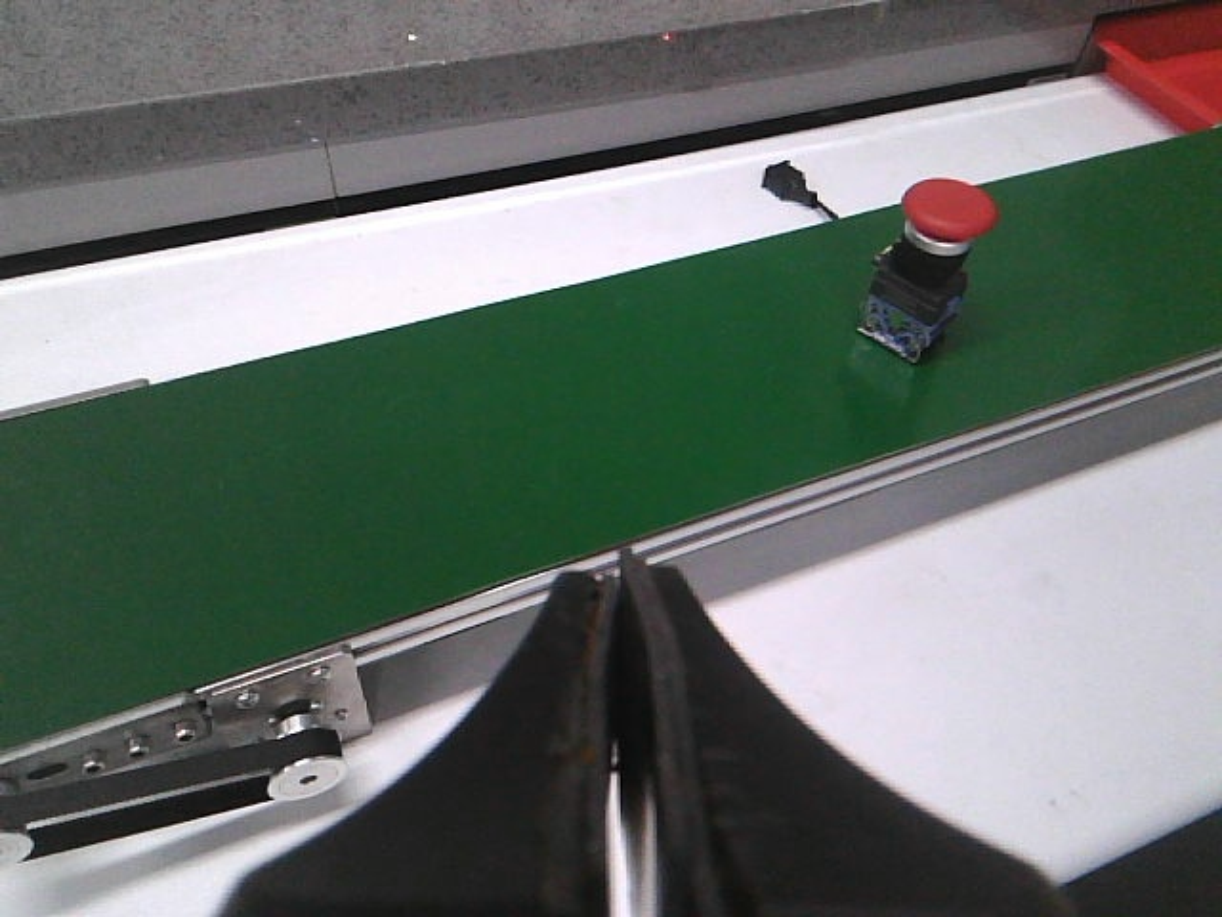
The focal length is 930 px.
Tapping the red-capped button at pixel column 948, row 209 on its right edge sends it which way, away from the centre or toward the centre of the image?

Toward the centre.

Someone sharing the camera's viewpoint is told to glance toward the red tray at pixel column 1165, row 52. With 12 o'clock straight ahead, should they glance nearer 9 o'clock or 3 o'clock?

3 o'clock.

In a 1x2 grid whose cells are indexed by decreasing x, which cell contains the red-capped button at pixel column 948, row 209, column 1 or column 0?

Column 0.

